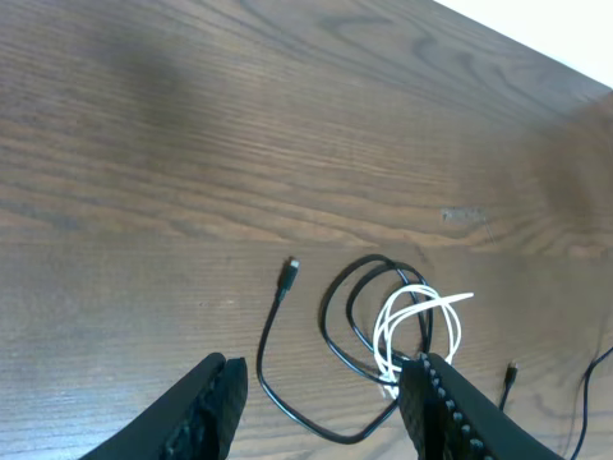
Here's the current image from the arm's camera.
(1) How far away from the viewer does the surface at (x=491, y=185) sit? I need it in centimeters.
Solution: Close to 54.2 centimeters.
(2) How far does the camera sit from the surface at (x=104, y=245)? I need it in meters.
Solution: About 0.305 meters.
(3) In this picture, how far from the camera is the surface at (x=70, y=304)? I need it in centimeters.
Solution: Close to 28.9 centimeters.
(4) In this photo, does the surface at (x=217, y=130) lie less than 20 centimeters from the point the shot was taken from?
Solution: Nope
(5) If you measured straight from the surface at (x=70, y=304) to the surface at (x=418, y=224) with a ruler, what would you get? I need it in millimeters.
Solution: About 340 millimeters.
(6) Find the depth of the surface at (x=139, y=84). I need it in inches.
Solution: The surface at (x=139, y=84) sits about 13.4 inches away.
